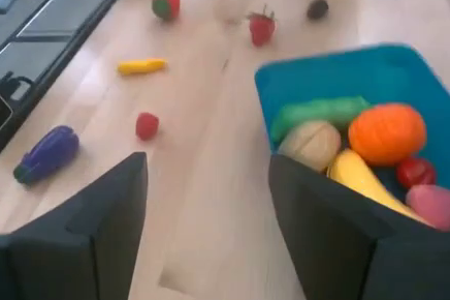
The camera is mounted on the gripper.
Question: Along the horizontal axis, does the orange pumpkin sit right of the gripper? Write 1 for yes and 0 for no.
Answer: 1

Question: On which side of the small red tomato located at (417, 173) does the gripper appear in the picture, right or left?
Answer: Left.

